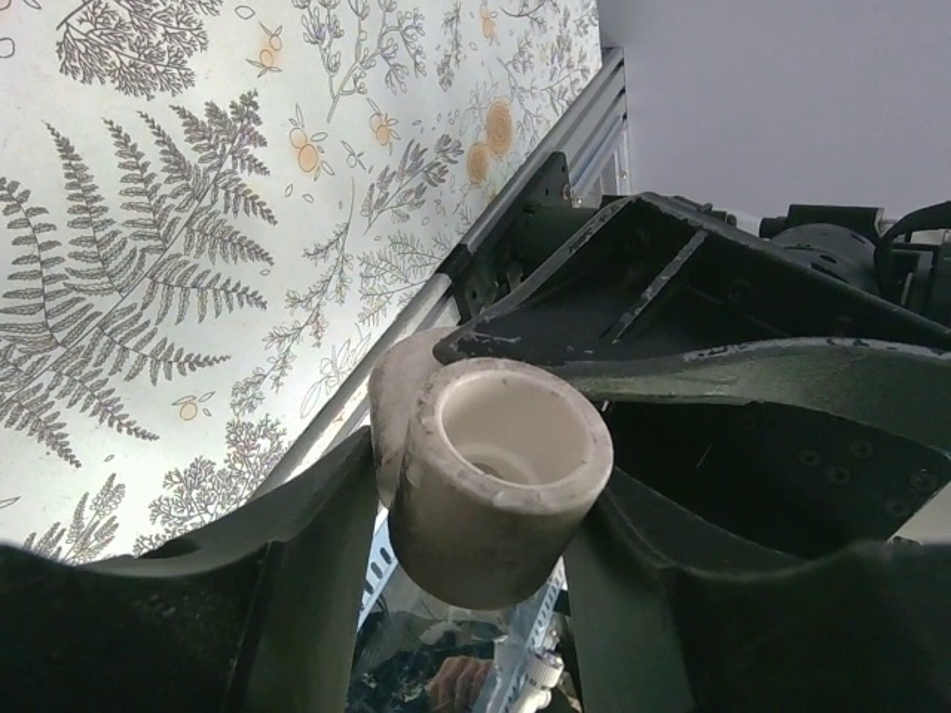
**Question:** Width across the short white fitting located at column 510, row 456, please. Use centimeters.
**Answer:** 3 centimeters

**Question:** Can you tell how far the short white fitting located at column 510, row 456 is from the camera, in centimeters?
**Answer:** 11 centimeters

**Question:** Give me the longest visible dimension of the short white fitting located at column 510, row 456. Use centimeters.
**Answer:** 5 centimeters

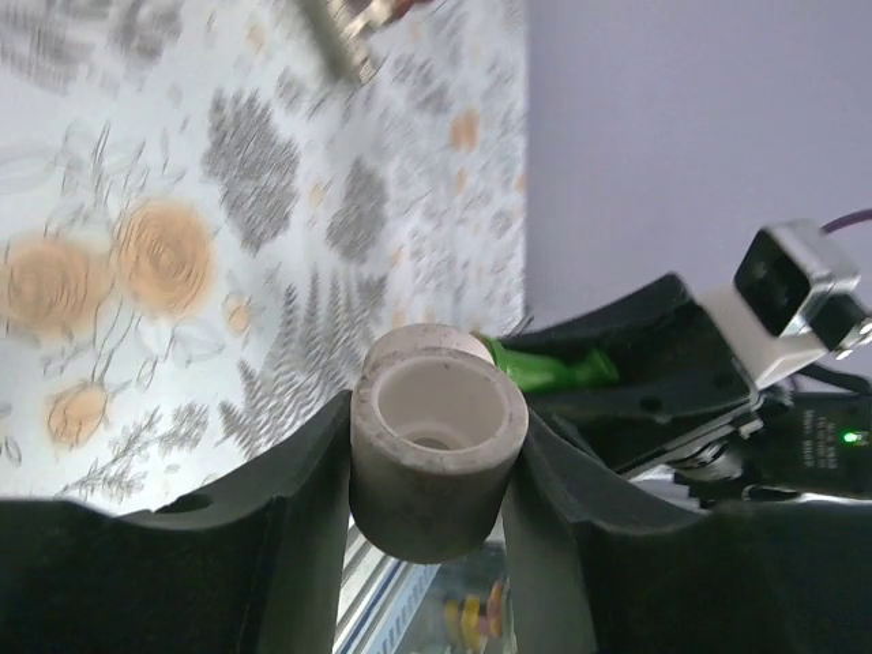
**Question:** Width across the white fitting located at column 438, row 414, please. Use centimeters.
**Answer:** 3 centimeters

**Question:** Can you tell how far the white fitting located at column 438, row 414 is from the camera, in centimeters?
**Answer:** 12 centimeters

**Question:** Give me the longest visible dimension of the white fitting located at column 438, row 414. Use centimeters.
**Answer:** 5 centimeters

